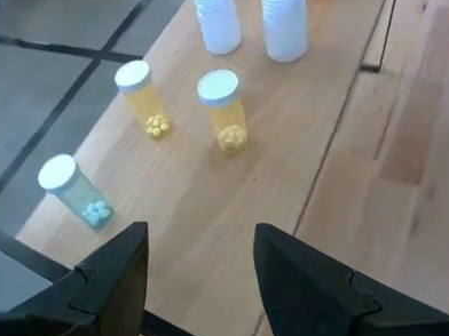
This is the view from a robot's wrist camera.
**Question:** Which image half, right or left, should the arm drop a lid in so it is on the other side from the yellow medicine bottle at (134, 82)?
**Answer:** right

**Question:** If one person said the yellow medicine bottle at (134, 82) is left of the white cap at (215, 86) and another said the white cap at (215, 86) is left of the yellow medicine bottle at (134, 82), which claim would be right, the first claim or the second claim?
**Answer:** the first claim

